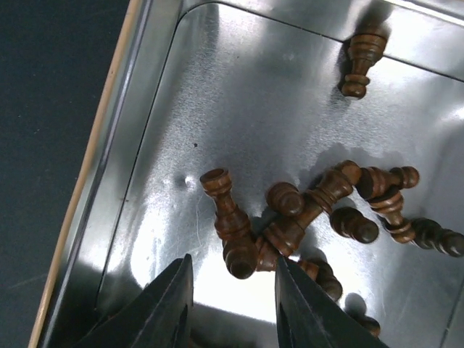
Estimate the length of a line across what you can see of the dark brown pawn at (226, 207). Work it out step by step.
True size ≈ 5.1 cm
Edges: (215, 169), (248, 277)
Size in pixels = √((248 - 215)² + (277 - 169)²) = 113 px
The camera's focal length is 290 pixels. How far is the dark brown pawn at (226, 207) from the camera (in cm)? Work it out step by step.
Distance = focal length · true size / size in pixels = 290 · 5.1 / 113 = 13.1 cm
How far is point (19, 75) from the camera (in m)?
0.15
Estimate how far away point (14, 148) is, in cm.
14.8
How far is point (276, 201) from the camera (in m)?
0.13
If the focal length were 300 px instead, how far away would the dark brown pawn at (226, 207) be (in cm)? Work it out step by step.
Distance = focal length · true size / size in pixels = 300 · 5.1 / 113 = 13.5 cm
